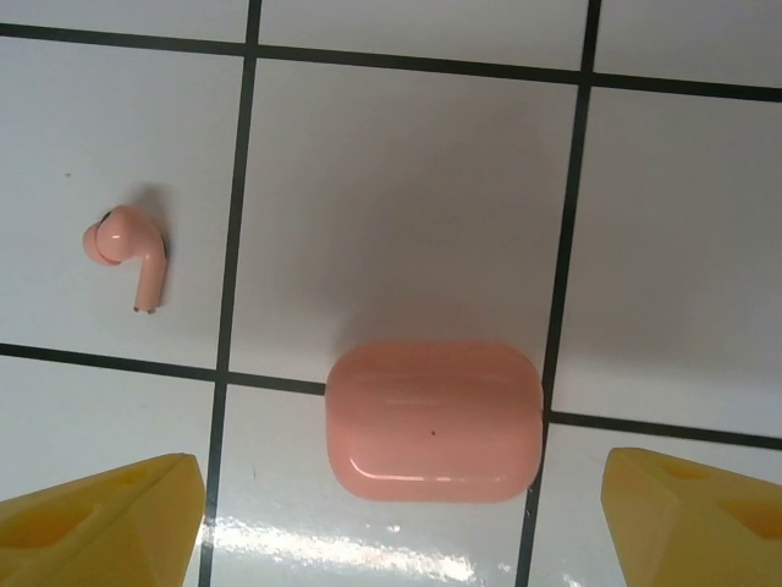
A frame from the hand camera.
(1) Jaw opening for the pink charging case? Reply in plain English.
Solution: From the image, the width of the pink charging case is estimated at 2.3in.
